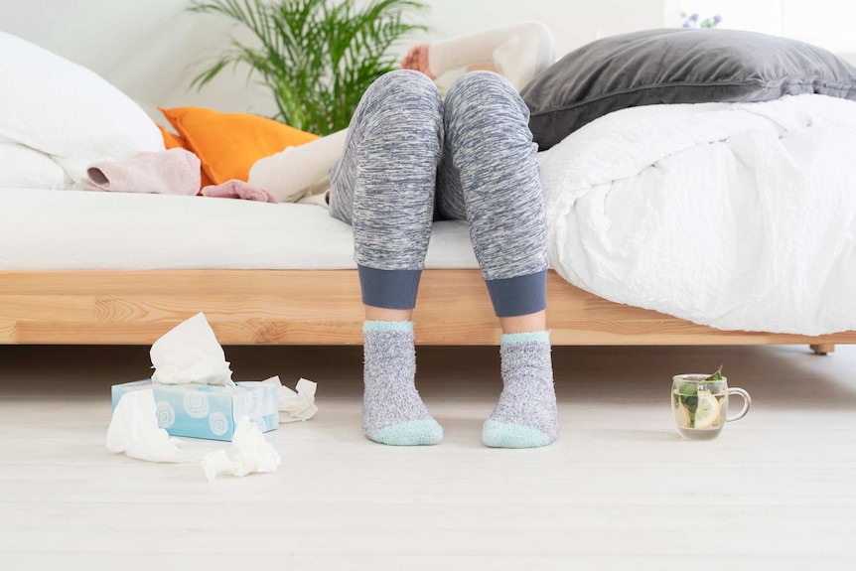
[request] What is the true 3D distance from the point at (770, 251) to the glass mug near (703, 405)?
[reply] It's about 0.26m.
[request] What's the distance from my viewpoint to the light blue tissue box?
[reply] It's 1.83m away.
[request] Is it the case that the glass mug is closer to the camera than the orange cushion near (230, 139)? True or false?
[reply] true
